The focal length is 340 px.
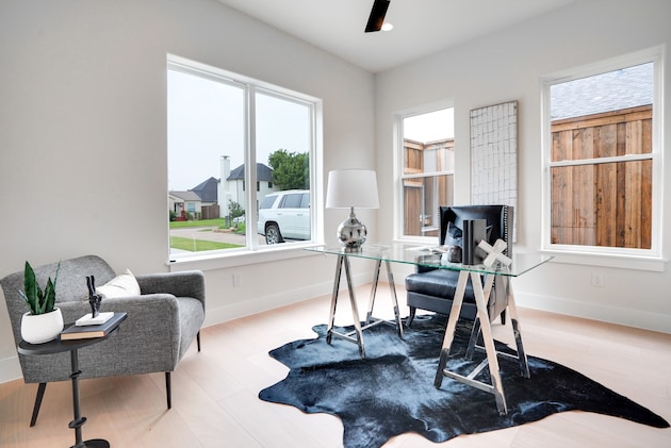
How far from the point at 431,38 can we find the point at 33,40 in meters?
3.52

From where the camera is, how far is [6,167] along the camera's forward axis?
82.5 inches

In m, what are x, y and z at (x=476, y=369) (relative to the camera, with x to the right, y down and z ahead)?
(0.83, 0.85, 2.00)

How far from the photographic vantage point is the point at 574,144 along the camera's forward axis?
10.8 feet

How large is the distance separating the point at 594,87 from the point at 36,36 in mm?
4453

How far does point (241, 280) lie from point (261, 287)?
0.86 ft

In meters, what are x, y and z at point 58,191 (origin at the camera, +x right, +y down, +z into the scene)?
(-1.86, -0.22, 2.28)

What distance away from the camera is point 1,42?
6.79 feet

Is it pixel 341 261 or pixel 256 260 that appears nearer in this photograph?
pixel 341 261

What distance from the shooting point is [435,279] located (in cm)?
273

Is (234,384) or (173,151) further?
(173,151)

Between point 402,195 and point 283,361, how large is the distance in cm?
295

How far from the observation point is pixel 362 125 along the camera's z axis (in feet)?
15.0

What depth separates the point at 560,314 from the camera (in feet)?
10.8

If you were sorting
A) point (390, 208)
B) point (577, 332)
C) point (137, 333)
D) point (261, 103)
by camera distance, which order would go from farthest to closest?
point (390, 208), point (261, 103), point (577, 332), point (137, 333)

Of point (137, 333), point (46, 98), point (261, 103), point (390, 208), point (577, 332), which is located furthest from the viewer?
point (390, 208)

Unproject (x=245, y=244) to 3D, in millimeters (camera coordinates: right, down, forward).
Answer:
(-919, 207, 3479)

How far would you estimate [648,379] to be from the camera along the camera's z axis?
2067 mm

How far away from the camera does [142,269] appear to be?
2651 millimetres

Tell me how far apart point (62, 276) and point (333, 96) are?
10.8 ft

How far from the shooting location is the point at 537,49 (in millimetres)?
3378

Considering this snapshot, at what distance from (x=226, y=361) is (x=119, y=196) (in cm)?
145

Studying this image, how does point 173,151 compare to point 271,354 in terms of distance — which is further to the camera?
point 173,151
